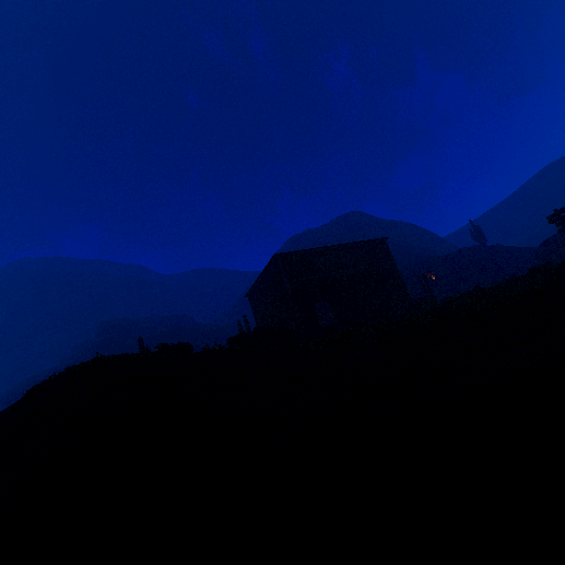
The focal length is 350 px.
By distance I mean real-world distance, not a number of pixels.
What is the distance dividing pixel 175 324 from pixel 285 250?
93.6 ft

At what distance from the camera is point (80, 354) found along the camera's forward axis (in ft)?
193

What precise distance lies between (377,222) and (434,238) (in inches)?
456

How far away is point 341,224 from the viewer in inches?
2986

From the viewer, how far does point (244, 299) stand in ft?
250

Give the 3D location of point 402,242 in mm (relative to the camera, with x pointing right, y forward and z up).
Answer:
(20831, 59684, 7011)

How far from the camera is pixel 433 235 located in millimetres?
68852

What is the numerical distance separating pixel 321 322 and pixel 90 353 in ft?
138

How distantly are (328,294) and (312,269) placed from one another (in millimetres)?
2155

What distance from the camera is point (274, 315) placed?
1051 inches

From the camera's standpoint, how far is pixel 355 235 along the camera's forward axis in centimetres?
6526

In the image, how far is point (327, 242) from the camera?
222 ft

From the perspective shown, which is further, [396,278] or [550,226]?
[550,226]

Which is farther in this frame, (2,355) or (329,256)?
(2,355)

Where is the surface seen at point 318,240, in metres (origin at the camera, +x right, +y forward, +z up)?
(7.46, 71.20, 8.54)

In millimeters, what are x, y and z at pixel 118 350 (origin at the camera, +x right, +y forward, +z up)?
(-23910, 52195, -9864)

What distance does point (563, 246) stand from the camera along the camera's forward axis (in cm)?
3255

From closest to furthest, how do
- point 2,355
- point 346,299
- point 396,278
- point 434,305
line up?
point 434,305
point 346,299
point 396,278
point 2,355

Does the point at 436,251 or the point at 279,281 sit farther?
the point at 436,251

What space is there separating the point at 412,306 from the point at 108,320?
174ft

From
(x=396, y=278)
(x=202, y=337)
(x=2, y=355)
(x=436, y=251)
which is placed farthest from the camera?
(x=2, y=355)

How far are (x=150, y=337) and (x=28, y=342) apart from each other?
1775 inches

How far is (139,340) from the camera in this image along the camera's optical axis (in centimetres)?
2457
